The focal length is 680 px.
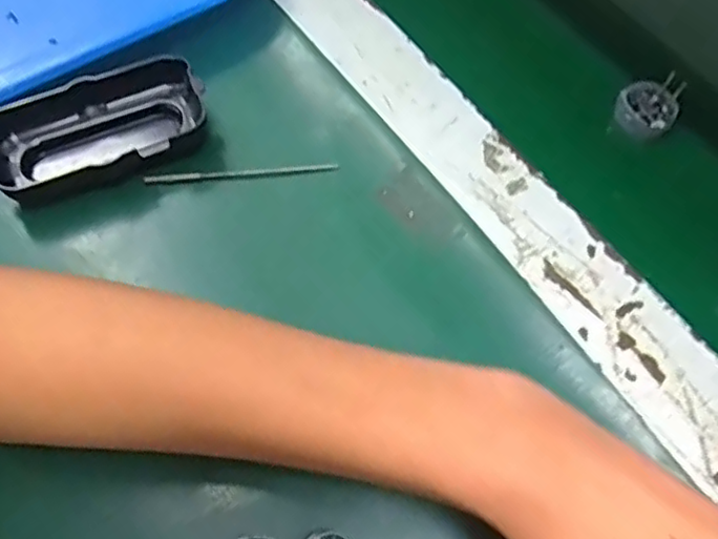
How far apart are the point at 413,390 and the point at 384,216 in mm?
121

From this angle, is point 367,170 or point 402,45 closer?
point 367,170

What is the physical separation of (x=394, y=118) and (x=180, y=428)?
20.6 centimetres

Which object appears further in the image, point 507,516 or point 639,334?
point 639,334

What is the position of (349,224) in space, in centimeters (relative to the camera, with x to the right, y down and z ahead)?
(-0.5, -2.2, 33.4)

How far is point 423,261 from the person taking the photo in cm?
32.7

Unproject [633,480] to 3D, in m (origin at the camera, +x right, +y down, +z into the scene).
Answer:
(0.083, 0.064, 0.224)

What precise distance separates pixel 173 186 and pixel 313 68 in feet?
0.334

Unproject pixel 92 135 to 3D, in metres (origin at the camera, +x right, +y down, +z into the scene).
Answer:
(-0.140, -0.071, 0.345)

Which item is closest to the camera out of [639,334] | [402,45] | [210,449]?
[210,449]

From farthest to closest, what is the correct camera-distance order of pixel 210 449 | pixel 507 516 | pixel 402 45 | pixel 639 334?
pixel 402 45 > pixel 639 334 > pixel 210 449 > pixel 507 516

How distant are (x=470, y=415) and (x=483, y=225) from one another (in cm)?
12.9

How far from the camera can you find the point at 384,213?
13.19 inches

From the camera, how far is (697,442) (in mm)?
302

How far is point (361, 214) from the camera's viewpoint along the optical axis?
1.100 ft

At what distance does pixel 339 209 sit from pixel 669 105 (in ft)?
0.616

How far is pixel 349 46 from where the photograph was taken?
383mm

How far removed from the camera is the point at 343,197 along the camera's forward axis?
1.113 ft

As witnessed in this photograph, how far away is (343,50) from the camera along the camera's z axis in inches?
15.03

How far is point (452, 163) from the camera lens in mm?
351

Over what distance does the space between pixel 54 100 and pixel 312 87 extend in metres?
0.134

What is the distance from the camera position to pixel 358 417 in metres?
0.222

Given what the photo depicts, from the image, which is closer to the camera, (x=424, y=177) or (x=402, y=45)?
(x=424, y=177)
